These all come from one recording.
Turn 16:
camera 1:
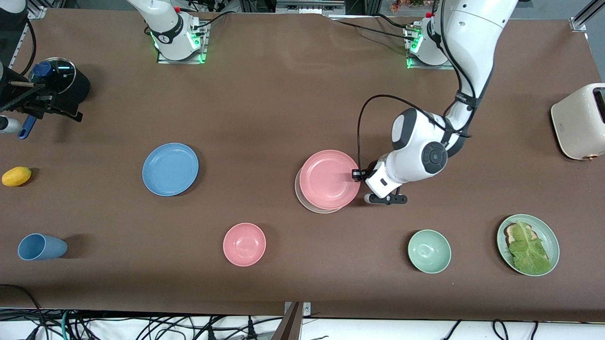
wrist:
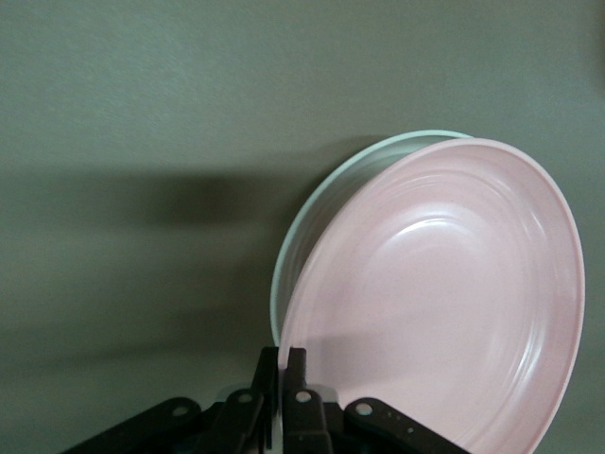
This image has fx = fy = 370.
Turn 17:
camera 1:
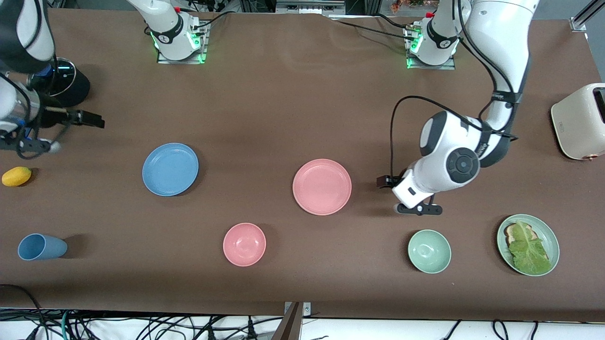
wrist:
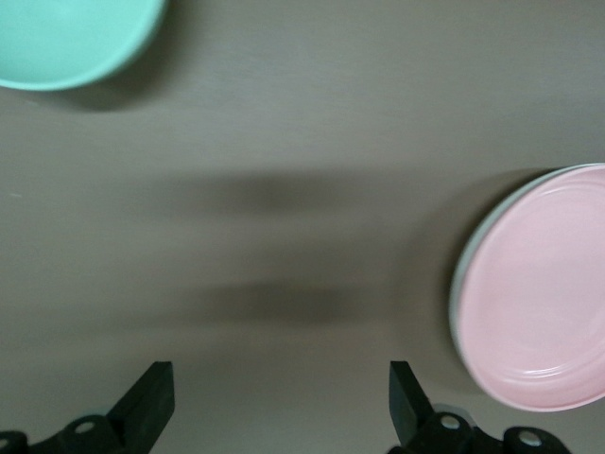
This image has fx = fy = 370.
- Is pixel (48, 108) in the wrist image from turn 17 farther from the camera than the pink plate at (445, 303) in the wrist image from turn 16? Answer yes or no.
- Yes
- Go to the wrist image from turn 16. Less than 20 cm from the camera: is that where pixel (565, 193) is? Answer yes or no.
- No
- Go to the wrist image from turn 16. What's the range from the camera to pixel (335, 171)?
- 22.1 cm
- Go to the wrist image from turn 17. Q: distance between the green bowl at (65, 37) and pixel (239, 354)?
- 24.1 cm
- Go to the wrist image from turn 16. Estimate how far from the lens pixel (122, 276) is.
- 19.9 cm
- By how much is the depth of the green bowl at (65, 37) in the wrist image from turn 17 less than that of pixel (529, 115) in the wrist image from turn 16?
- 4.8 cm
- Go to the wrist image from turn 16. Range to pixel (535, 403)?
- 20.3 cm
